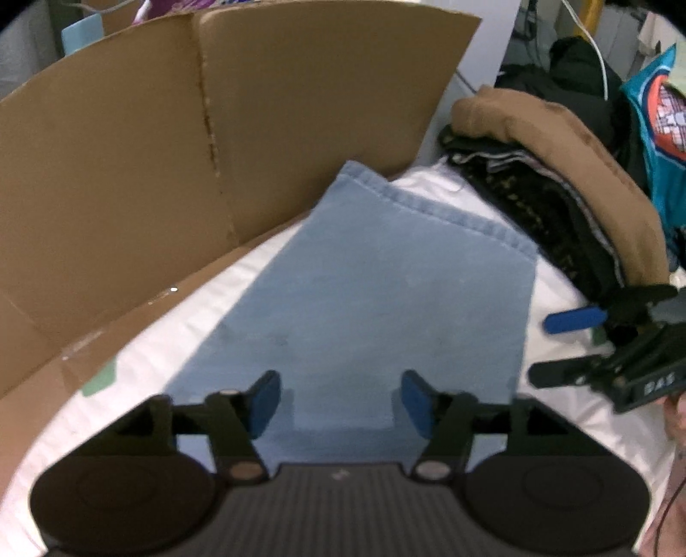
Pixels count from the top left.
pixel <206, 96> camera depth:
14.8cm
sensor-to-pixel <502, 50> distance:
28.9cm
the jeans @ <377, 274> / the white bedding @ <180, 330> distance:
14.6cm
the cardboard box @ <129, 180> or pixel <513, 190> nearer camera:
The cardboard box @ <129, 180>
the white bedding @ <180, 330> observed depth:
20.2cm
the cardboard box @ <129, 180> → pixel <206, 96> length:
7.1cm
